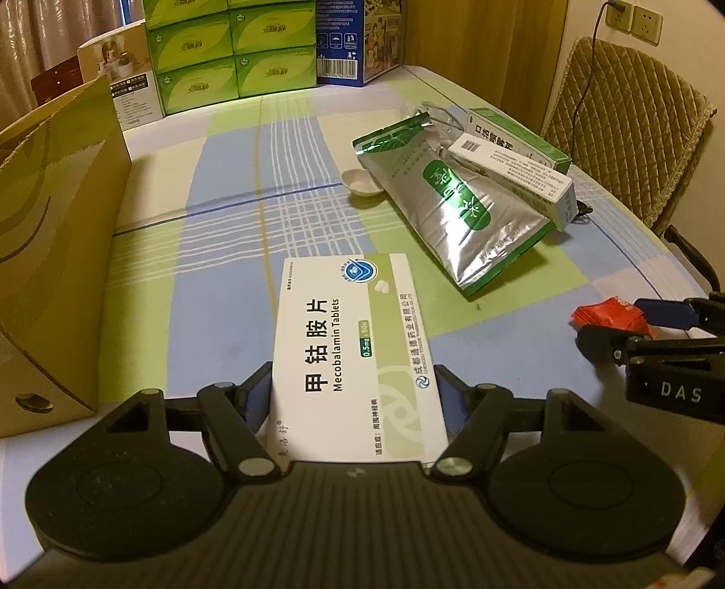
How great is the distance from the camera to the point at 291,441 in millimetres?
114

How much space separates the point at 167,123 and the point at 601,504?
58.6cm

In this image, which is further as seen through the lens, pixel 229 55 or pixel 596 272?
pixel 229 55

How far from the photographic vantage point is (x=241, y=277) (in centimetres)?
21.5

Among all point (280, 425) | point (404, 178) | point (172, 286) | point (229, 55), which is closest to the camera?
point (280, 425)

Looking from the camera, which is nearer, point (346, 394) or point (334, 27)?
point (346, 394)

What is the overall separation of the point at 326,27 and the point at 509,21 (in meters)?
0.505

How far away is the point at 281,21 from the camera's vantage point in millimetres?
384

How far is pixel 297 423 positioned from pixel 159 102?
546 mm

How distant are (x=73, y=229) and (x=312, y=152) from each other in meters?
0.241

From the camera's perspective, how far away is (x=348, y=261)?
0.177 m

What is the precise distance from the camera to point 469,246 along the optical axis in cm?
20.1

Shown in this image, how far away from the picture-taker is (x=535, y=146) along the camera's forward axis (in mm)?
243

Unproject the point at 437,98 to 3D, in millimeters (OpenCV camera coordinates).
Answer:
(128, -298, 463)

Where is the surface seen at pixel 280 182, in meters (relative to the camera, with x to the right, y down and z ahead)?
(-0.068, -0.095, 0.289)

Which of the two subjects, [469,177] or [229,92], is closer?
[469,177]

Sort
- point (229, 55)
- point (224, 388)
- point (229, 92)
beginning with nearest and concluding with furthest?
point (224, 388), point (229, 55), point (229, 92)

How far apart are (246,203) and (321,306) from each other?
0.521 ft

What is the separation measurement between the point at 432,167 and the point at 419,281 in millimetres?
84

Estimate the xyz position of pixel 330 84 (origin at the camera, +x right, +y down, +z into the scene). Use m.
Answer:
(-0.044, -0.346, 0.501)

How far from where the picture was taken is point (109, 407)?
0.473ft

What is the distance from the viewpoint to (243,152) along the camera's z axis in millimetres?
334

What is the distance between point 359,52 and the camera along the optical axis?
445 millimetres
